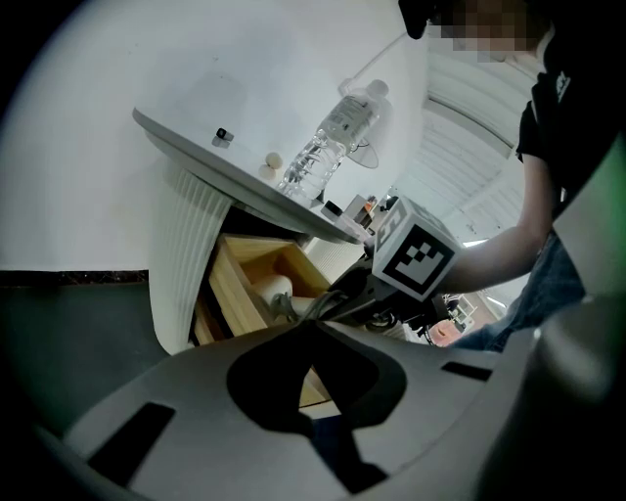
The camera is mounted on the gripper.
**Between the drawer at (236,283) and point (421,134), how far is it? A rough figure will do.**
107 inches

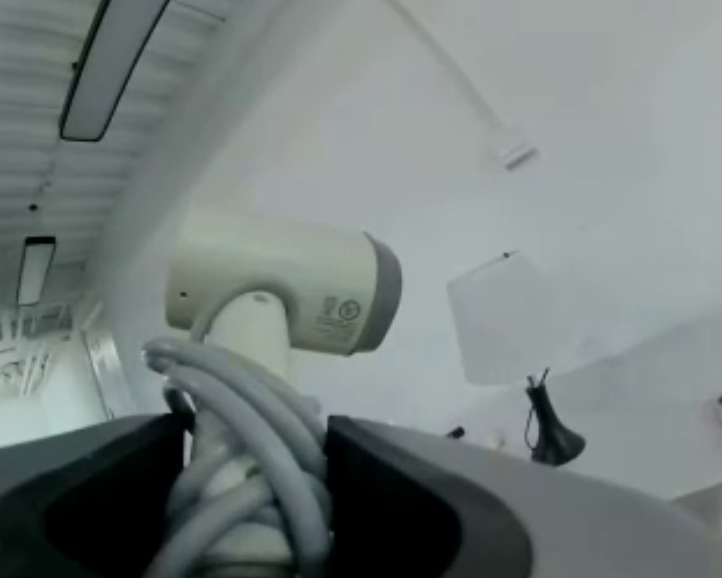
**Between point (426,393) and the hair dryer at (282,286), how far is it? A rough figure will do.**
41 inches

